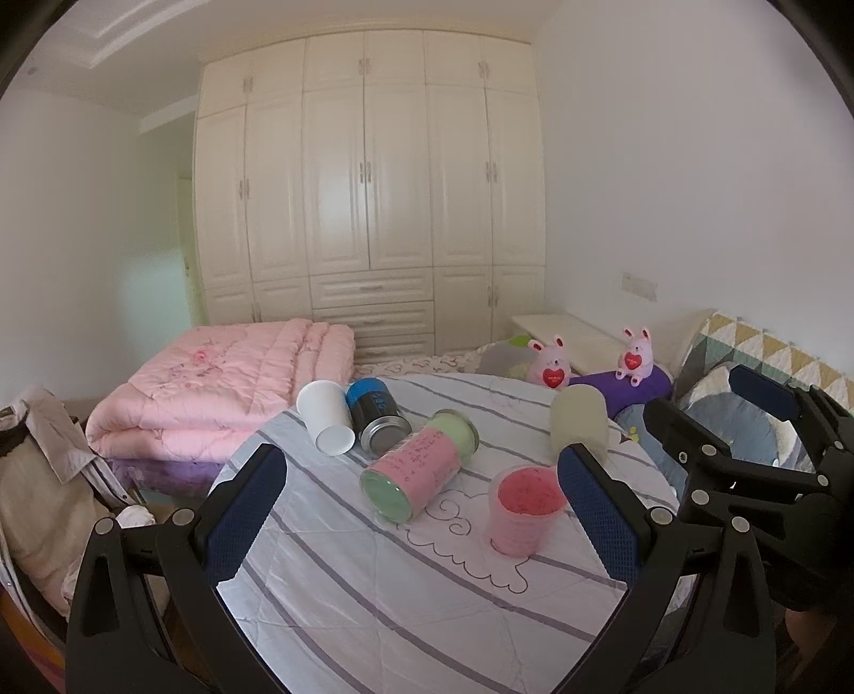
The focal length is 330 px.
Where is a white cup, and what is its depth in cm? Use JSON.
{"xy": [321, 405], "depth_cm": 40.3}
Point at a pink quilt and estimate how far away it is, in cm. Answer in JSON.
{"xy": [203, 396], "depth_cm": 82.7}
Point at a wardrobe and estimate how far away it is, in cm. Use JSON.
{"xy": [369, 186], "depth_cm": 184.1}
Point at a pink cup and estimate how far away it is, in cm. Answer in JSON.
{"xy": [526, 497], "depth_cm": 26.2}
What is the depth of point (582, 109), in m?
1.314
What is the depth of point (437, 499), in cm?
32.2
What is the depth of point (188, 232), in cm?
277.9
